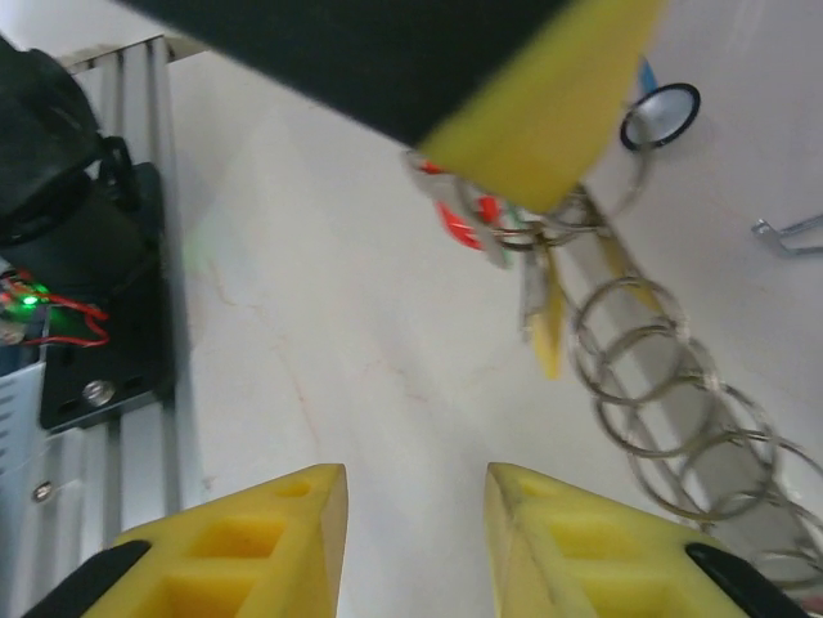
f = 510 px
Is there a black-rimmed stethoscope disc in view? Write 1 for yes and 0 for no.
Answer:
1
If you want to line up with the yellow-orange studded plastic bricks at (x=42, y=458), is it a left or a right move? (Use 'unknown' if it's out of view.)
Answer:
unknown
In which lateral direction, left or right, does the green light at (x=25, y=300) sit relative to the gripper? (Use 'unknown' if it's out of view.)
Answer:
left
